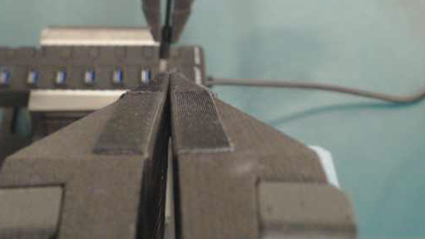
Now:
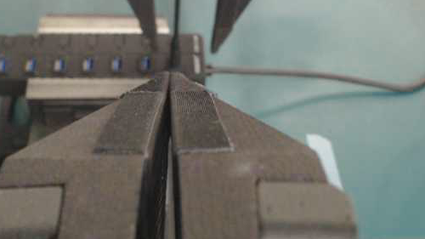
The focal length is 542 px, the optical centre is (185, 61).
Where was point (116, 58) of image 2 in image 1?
[118, 70]
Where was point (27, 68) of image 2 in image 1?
[30, 80]
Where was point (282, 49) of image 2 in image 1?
[282, 61]
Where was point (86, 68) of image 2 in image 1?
[88, 80]
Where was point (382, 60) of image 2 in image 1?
[381, 72]
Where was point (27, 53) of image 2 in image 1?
[29, 65]
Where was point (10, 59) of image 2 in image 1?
[13, 71]
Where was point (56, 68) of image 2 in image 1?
[58, 80]
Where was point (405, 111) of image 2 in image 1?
[405, 123]
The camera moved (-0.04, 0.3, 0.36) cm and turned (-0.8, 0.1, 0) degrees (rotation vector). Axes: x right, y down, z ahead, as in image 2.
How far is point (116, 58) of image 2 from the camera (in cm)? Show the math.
In image 1: (118, 70)
Lens distortion: small
Corrected for the turn = (118, 70) rotated by (0.8, -0.1, 0) degrees = (117, 62)
Parallax in y = 62 - 58 = 4 px, too small to triangulate
Depth by eye ≈ 38.3 cm
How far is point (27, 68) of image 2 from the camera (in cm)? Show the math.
In image 1: (30, 80)
Lens distortion: small
Corrected for the turn = (30, 80) rotated by (0.8, -0.1, 0) degrees = (29, 72)
Parallax in y = 72 - 68 = 4 px, too small to triangulate
Depth by eye ≈ 37.3 cm
